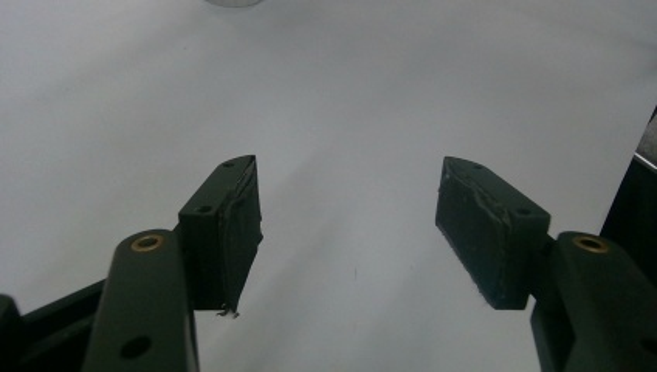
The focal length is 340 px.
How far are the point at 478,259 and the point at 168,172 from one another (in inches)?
6.11

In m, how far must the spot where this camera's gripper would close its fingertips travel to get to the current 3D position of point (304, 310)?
0.085

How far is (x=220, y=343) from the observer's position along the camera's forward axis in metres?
0.148

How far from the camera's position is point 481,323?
0.174m

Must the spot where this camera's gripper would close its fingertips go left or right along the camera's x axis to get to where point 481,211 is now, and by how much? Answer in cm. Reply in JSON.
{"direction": "right", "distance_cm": 3.4}

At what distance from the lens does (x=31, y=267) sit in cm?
14.6

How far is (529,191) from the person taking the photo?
0.219 meters

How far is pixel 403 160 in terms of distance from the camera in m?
0.210

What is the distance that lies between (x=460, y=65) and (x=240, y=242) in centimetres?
23.8

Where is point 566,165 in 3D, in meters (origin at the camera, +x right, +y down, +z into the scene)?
(0.168, -0.015, 0.235)

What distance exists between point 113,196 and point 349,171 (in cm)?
12.4

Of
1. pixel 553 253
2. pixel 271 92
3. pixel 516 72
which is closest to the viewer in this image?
pixel 553 253

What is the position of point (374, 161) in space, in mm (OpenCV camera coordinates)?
(28, -15, 205)

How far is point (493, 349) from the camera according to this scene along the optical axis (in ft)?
0.556

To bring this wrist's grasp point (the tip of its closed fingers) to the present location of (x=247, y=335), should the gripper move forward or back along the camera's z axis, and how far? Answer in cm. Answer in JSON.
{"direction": "forward", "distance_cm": 4.3}

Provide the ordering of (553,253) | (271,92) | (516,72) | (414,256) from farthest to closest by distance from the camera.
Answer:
(516,72) → (271,92) → (414,256) → (553,253)

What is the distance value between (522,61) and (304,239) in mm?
239

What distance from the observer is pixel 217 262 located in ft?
0.257

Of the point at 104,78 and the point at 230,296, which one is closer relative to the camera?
the point at 230,296

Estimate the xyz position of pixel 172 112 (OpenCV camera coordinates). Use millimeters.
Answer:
(-90, -43, 194)

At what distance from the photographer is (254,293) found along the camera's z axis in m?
0.159

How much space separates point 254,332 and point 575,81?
12.24 inches

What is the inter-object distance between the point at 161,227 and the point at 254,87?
102 millimetres

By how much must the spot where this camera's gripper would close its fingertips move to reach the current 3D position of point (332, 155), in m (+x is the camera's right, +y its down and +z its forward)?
(-0.002, -0.014, 0.094)

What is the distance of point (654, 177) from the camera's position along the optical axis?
0.283 metres

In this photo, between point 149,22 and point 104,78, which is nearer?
point 104,78

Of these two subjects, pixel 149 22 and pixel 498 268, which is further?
pixel 149 22
